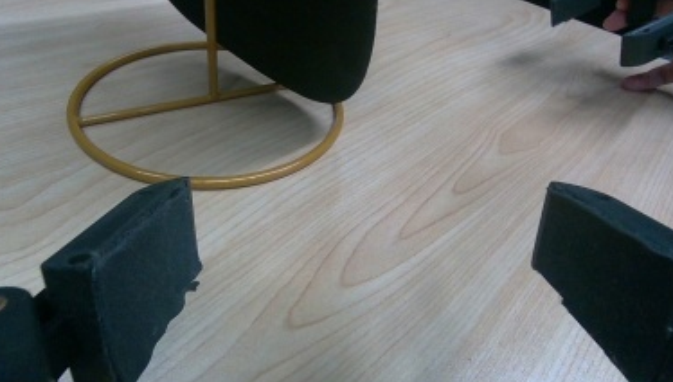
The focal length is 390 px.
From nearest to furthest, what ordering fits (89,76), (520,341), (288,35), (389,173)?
(520,341) → (288,35) → (389,173) → (89,76)

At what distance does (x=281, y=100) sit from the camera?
0.255m

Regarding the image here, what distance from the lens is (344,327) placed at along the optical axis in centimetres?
14.6

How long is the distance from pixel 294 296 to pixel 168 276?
0.076m

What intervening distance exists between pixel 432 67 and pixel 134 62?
0.230m

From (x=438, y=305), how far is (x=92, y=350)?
12.6 cm

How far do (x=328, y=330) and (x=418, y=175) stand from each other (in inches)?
4.20

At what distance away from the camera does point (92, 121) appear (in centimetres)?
20.8

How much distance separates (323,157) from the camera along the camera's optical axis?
21.8 cm

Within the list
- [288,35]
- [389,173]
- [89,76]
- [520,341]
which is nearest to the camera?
[520,341]

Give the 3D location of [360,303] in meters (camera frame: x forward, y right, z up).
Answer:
(0.154, 0.009, -0.044)

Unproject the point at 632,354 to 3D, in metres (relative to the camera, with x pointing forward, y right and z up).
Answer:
(0.067, 0.051, -0.028)

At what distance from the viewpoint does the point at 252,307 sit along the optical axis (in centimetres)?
14.6

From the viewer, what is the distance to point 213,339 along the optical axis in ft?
0.442

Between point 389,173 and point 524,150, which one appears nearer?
point 389,173

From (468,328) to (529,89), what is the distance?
0.247 metres

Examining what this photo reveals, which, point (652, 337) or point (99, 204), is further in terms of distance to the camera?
point (99, 204)

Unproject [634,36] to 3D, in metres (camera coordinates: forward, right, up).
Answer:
(0.248, 0.189, 0.098)

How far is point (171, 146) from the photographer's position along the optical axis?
0.205 m

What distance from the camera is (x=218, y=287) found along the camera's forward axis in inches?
5.90

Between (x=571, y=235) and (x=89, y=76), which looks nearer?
(x=571, y=235)

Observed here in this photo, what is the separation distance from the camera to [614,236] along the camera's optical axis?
0.232 feet

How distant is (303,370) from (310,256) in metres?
0.048
